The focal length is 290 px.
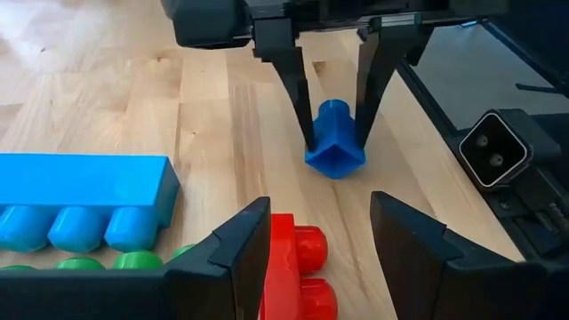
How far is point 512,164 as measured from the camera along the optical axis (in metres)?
0.189

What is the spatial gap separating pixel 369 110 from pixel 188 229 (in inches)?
5.68

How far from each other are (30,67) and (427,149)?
39.4 centimetres

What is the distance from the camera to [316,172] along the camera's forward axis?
22.3 centimetres

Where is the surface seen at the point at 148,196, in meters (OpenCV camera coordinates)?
(-0.082, 0.020, 0.170)

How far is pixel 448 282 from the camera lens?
2.33 inches

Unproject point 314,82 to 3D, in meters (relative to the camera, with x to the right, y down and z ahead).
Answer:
(0.028, -0.083, 0.296)

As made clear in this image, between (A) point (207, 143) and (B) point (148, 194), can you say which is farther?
(A) point (207, 143)

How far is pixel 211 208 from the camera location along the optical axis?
0.200 m

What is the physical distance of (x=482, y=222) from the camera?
0.199m

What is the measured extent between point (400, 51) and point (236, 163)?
13.8 cm

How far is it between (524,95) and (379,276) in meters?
1.890

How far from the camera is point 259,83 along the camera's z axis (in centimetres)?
29.1

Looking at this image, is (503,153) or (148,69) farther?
(148,69)

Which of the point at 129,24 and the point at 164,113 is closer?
the point at 164,113

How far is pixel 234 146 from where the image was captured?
237 mm

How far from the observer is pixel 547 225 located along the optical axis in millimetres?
189

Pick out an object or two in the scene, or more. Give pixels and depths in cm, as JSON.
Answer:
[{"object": "red block", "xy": [298, 260], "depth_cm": 15.7}, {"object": "short blue block", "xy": [335, 141], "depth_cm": 19.8}]
